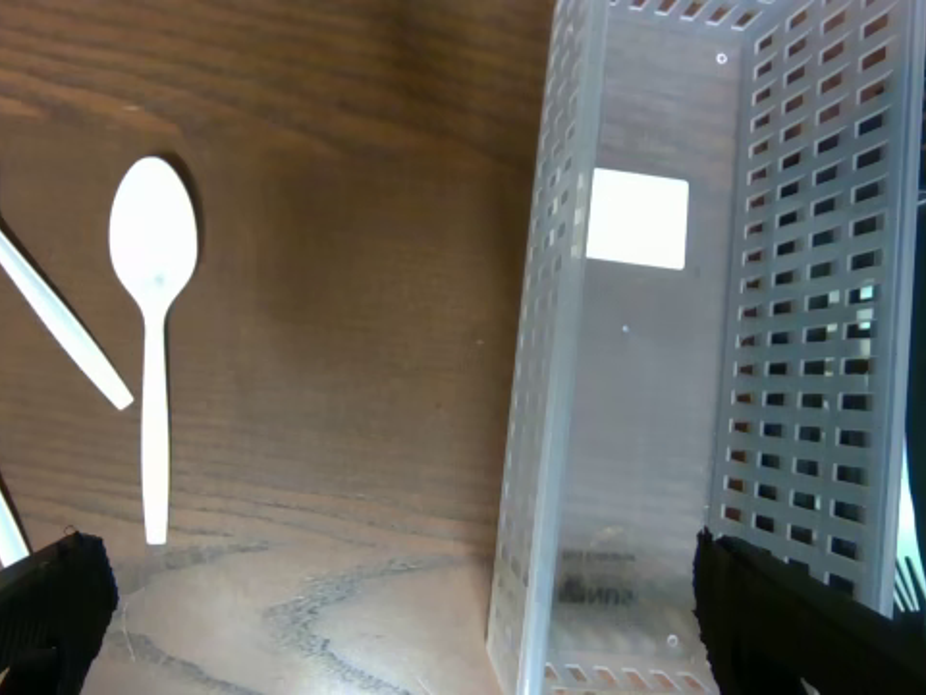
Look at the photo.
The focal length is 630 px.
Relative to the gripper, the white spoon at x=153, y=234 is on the left.
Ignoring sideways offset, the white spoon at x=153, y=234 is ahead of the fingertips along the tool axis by 204 mm.
